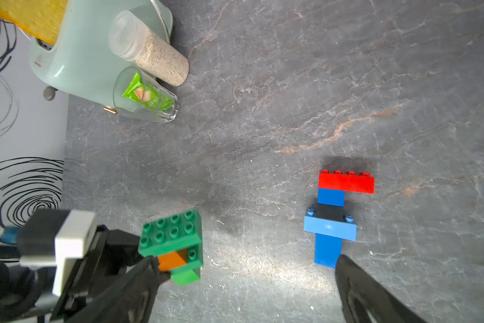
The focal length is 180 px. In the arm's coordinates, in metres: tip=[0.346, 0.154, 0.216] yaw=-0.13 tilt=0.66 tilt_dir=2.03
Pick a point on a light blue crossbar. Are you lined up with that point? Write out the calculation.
Light blue crossbar: pixel (330, 230)
Where the gripper would land if lowered straight down: (299, 204)
Offset right in the picture ~ 0.044 m
Offset up in the picture ~ -0.025 m
Picture right, in the arm's axes = (cos(yaw), sin(yaw)) = (cos(-0.13), sin(-0.13)) = (0.992, -0.130)
Picture up, in the arm's axes = (-sin(yaw), cos(yaw)) = (0.130, 0.992)
Move = offset right * picture right + offset up * picture up = 0.044 * (0.992, -0.130) + (-0.025) * (0.130, 0.992) = (0.040, -0.031) m
Goal = tip + move = (0.346, 0.154) + (0.040, -0.031) = (0.386, 0.123) m
Length of the move = sqrt(0.040**2 + (-0.031)**2) = 0.051 m
Lined up (within 0.02 m)? 0.051 >= 0.02, so no
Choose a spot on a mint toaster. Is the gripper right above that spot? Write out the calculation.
Mint toaster: pixel (77, 55)
Where the gripper would land if lowered straight down: (299, 204)
Offset right in the picture ~ -0.317 m
Offset up in the picture ~ 0.218 m
Picture right, in the arm's axes = (cos(yaw), sin(yaw)) = (cos(-0.13), sin(-0.13)) = (0.992, -0.130)
Picture up, in the arm's axes = (-sin(yaw), cos(yaw)) = (0.130, 0.992)
Move = offset right * picture right + offset up * picture up = -0.317 * (0.992, -0.130) + 0.218 * (0.130, 0.992) = (-0.286, 0.257) m
Goal = tip + move = (0.346, 0.154) + (-0.286, 0.257) = (0.060, 0.411) m
Length of the move = sqrt((-0.286)**2 + 0.257**2) = 0.385 m
Lined up (within 0.02 m)? 0.385 >= 0.02, so no
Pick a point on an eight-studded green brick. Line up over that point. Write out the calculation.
Eight-studded green brick: pixel (171, 233)
Where the gripper would land if lowered straight down: (299, 204)
Offset right in the picture ~ -0.114 m
Offset up in the picture ~ -0.016 m
Picture right, in the arm's axes = (cos(yaw), sin(yaw)) = (cos(-0.13), sin(-0.13)) = (0.992, -0.130)
Picture up, in the arm's axes = (-sin(yaw), cos(yaw)) = (0.130, 0.992)
Move = offset right * picture right + offset up * picture up = -0.114 * (0.992, -0.130) + (-0.016) * (0.130, 0.992) = (-0.115, -0.001) m
Goal = tip + move = (0.346, 0.154) + (-0.115, -0.001) = (0.231, 0.153) m
Length of the move = sqrt((-0.115)**2 + (-0.001)**2) = 0.115 m
Lined up before the move (within 0.02 m)? 0.115 >= 0.02, so no
